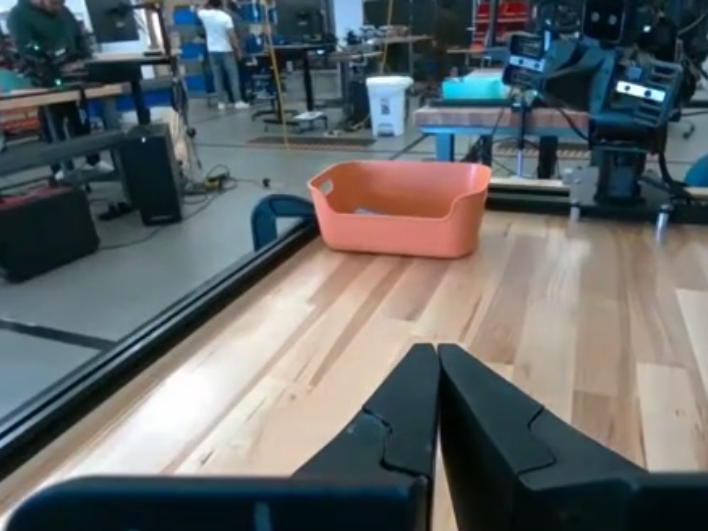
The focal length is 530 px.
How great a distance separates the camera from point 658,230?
620mm

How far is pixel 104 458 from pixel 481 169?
0.492m

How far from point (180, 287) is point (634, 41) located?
2.439 meters

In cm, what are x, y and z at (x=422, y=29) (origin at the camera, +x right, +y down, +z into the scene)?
(63.0, -215.8, 481.5)

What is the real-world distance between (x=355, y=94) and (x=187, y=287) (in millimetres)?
3420

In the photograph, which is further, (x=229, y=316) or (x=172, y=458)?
(x=229, y=316)

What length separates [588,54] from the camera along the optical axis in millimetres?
493

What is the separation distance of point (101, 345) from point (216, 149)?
3.231 m

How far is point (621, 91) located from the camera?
492 mm

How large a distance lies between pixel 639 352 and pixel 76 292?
2.764 metres

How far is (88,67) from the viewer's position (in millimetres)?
3726

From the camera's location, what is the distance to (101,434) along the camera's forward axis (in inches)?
14.04

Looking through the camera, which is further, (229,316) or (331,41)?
(331,41)

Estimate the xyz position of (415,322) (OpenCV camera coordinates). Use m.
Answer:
(0.055, 0.051, 0.462)

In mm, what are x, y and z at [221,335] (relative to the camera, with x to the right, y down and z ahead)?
(-115, 62, 467)

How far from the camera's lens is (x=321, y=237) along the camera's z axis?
0.673 m

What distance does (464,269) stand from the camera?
1.827ft

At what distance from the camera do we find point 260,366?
0.419 metres

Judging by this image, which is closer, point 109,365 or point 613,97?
point 109,365

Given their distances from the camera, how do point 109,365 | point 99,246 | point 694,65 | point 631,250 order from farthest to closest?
point 99,246, point 631,250, point 694,65, point 109,365

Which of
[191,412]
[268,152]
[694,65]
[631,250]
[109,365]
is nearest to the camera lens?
[191,412]

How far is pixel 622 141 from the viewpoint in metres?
0.635

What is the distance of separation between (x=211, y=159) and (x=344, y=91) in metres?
1.548
